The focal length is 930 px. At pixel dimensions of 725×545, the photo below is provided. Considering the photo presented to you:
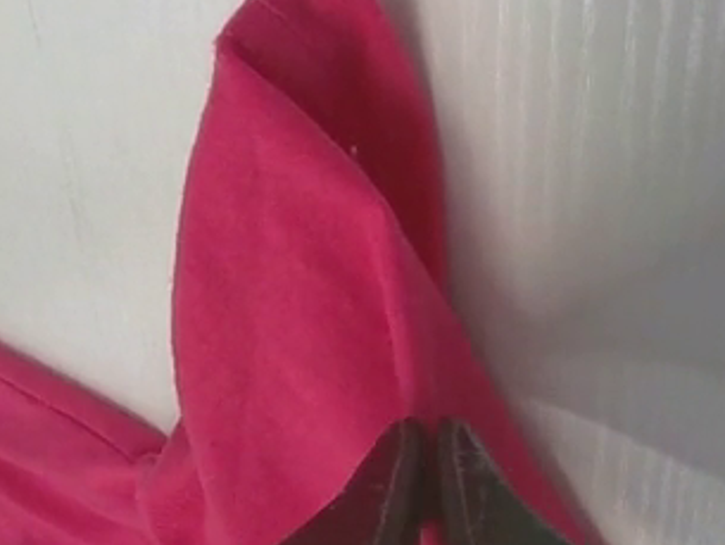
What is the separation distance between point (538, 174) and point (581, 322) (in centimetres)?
2.4

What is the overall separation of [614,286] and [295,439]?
6.6 centimetres

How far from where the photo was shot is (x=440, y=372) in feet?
0.47

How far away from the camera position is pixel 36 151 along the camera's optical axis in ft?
0.80

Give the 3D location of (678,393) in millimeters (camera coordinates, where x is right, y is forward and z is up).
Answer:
(46, 132, -18)

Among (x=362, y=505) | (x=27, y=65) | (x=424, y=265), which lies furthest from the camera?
(x=27, y=65)

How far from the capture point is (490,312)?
15.3 centimetres

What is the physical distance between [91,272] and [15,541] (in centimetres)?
19.5

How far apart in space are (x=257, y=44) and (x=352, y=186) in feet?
0.08

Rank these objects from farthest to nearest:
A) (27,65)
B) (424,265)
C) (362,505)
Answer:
(27,65) → (424,265) → (362,505)

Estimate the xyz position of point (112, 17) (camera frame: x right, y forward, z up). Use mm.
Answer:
(-51, 197, 52)

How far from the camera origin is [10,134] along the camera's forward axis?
25.2cm

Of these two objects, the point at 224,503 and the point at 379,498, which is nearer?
the point at 379,498

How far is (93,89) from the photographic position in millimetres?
213

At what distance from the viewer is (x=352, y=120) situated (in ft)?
0.47

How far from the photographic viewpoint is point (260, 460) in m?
0.17

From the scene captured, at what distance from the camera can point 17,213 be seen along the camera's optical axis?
0.27 m

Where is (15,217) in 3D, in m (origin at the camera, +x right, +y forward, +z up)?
(-0.097, 0.271, 0.015)

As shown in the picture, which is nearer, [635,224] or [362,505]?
[362,505]

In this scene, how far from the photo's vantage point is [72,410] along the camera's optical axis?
282 millimetres

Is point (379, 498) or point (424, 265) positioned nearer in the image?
point (379, 498)

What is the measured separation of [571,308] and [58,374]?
20.2 cm

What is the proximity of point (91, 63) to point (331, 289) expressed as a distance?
9.3 cm
